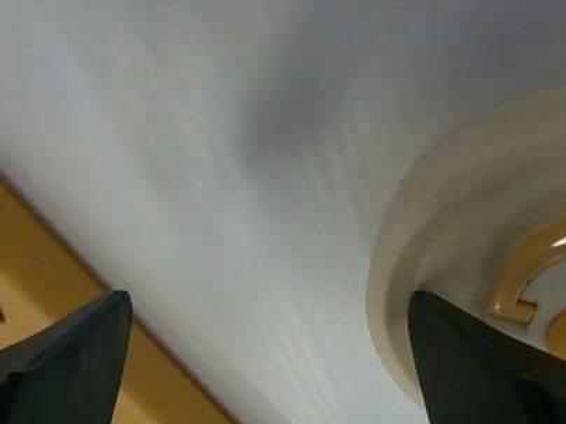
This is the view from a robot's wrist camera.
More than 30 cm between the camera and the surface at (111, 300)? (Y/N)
N
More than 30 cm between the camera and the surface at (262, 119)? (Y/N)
N
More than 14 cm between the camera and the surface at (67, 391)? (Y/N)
N
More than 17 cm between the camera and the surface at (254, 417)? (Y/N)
Y
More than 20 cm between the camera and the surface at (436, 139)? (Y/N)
N
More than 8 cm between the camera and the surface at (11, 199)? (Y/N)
Y
